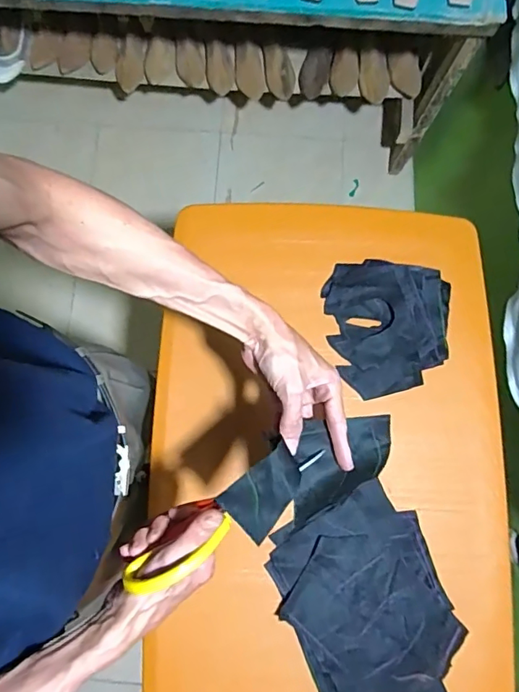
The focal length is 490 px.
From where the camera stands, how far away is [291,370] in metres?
0.465

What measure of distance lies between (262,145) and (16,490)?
1575mm

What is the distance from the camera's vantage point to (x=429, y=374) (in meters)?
0.724

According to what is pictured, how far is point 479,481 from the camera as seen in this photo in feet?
2.303

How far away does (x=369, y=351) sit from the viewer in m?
0.709

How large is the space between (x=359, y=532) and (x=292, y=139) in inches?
53.64

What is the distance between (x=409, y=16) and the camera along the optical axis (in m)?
1.010

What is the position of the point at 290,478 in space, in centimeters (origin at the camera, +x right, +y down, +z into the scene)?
(2.6, 12.2, 45.9)

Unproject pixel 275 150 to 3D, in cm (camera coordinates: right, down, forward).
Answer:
(5.1, -67.4, 166.5)

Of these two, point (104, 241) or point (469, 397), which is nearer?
point (104, 241)

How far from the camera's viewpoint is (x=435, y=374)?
72.4cm

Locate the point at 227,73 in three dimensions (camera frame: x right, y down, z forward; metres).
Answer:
(-0.094, -0.774, 1.362)

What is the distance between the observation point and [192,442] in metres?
0.688

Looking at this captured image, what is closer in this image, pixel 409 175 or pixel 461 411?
pixel 461 411

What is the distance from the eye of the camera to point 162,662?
622 mm

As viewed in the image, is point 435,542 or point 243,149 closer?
point 435,542

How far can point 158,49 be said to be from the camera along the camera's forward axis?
1341 millimetres

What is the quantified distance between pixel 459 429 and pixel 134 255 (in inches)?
20.82

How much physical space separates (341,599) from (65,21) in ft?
5.079

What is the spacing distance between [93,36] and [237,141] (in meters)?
0.538

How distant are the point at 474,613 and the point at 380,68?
1309mm

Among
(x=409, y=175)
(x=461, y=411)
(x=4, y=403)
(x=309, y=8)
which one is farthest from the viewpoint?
(x=409, y=175)

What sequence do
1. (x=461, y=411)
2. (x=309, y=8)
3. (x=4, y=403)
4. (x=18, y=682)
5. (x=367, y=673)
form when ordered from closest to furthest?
1. (x=4, y=403)
2. (x=18, y=682)
3. (x=367, y=673)
4. (x=461, y=411)
5. (x=309, y=8)
